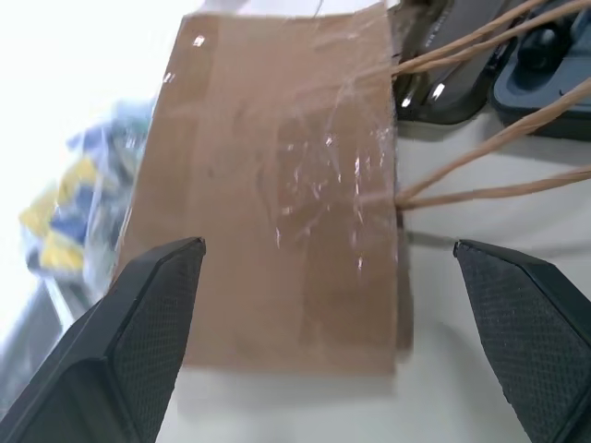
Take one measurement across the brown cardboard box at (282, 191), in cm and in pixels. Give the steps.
True size ~ 12.4 cm
Endpoints: (136, 195), (393, 189)
Apparent size = sqrt((393 - 136)**2 + (195 - 189)**2) = 257 px
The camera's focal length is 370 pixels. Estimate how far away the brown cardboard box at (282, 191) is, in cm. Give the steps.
Distance from the camera = focal length * true size / apparent size = 370 * 12.4 / 257 = 17.9 cm
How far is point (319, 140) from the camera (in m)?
0.17
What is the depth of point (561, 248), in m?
0.12
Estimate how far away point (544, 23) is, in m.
0.14
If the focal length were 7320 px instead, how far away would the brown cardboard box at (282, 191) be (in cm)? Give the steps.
Distance from the camera = focal length * true size / apparent size = 7320 * 12.4 / 257 = 353.2 cm
